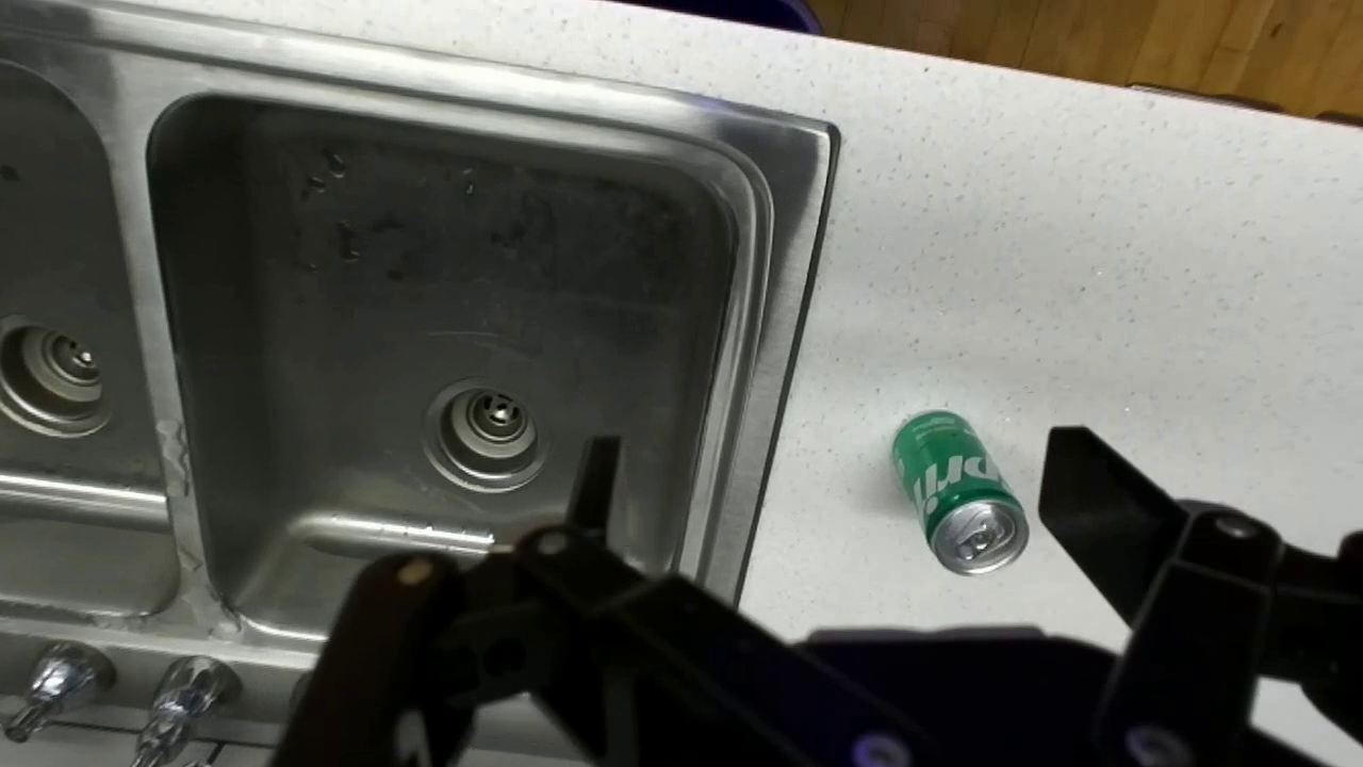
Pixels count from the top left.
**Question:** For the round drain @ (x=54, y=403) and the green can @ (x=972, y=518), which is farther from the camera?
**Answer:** round drain

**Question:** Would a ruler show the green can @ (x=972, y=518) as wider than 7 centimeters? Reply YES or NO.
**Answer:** NO

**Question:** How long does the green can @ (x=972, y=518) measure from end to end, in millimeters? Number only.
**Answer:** 111

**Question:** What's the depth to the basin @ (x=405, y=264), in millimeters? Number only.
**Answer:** 618

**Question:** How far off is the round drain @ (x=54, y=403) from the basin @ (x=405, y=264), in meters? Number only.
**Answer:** 0.371

